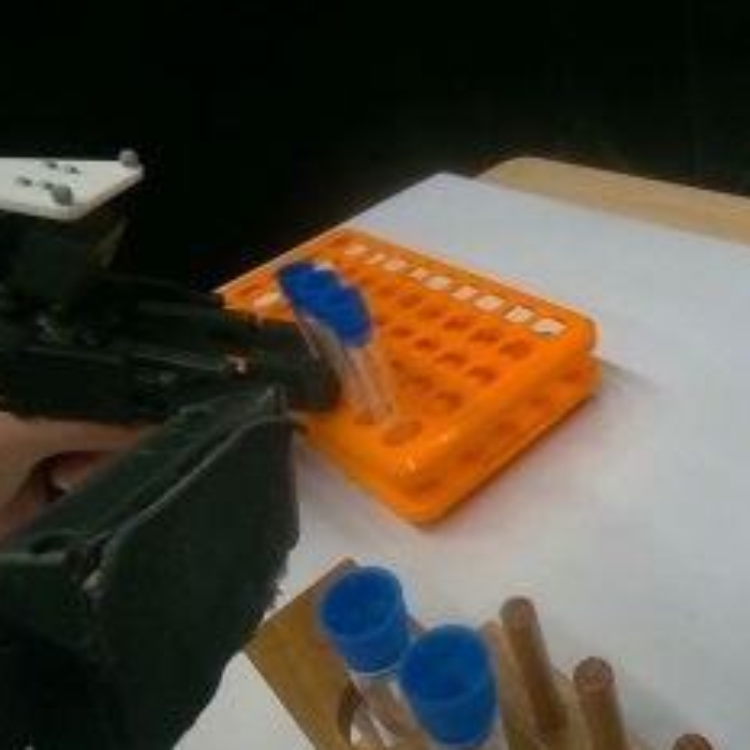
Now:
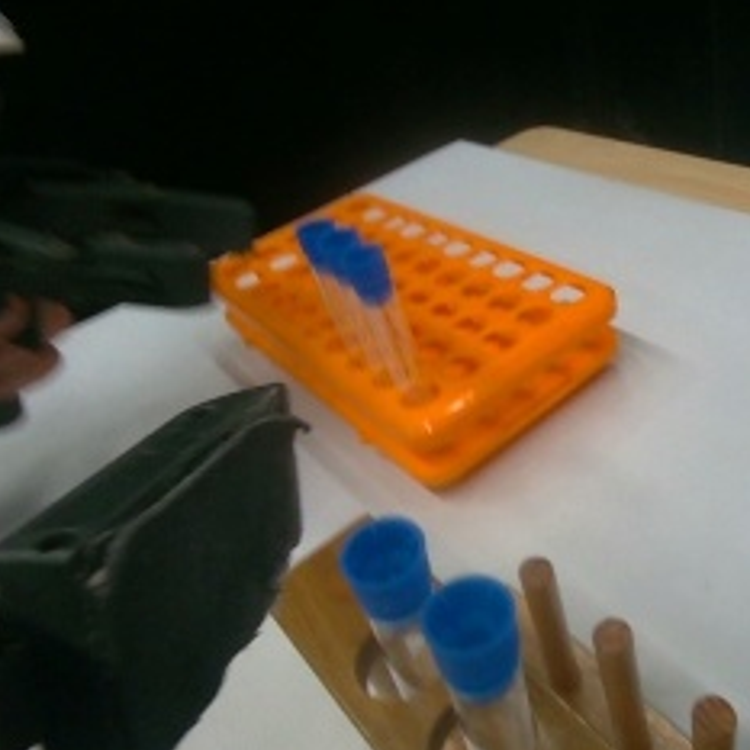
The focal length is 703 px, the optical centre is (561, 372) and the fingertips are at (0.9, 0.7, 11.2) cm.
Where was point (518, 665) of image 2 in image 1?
[495, 714]
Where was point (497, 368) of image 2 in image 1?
[480, 402]
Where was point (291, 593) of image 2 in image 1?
[272, 642]
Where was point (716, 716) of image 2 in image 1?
out of view
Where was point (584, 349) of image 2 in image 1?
[566, 380]
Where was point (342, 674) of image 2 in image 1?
[324, 723]
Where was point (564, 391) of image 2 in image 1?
[547, 423]
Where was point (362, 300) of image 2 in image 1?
[342, 338]
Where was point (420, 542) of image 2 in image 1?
[397, 591]
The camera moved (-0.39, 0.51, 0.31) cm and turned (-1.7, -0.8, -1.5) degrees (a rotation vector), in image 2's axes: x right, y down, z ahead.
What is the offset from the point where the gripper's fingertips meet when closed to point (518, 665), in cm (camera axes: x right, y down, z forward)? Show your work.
Match in image 1: (495, 714)
Lens distortion: small
Corrected for the turn = (495, 714) rotated by (1.7, 0.8, 1.5) degrees = (497, 686)
Disparity in x = 497 - 518 = -21 px
Pixels from centre = 497 - 561 = -64 px
Depth = (focal length * move right - pixels from centre * move ahead) / disparity = (703 * (-0.39) - (-64) * 0.31) / (-21) = (-274.17 - (-19.84)) / (-21) = -254.33 / (-21) = 12.1 cm
Right of the camera = (x - centre x) * depth / focal length = (518 - 561) * 12.1 / 703 = -0.7 cm
Down from the camera = (y - centre y) * depth / focal length = (665 - 372) * 12.1 / 703 = 5.0 cm
From the fingertips = (right, down, depth) - fingertips = (-0.7, 5.0, 12.1) - (0.9, 0.7, 11.2) = (-1.6, 4.3, 0.9) cm
If I closed now, would that point be between the fingertips? no
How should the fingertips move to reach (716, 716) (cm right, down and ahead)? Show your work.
Match in image 1: out of view, so can't triangulate
Depth ≈ 14.9 cm
Right of the camera = (x - centre x) * depth / focal length = (716 - 561) * 14.9 / 703 = 3.3 cm
Down from the camera = (y - centre y) * depth / focal length = (716 - 372) * 14.9 / 703 = 7.3 cm
From the fingertips = (right, down, depth) - fingertips = (3.3, 7.3, 14.9) - (0.9, 0.7, 11.2) = (2.4, 6.6, 3.7) cm
If I closed now, would that point be between the fingertips? no
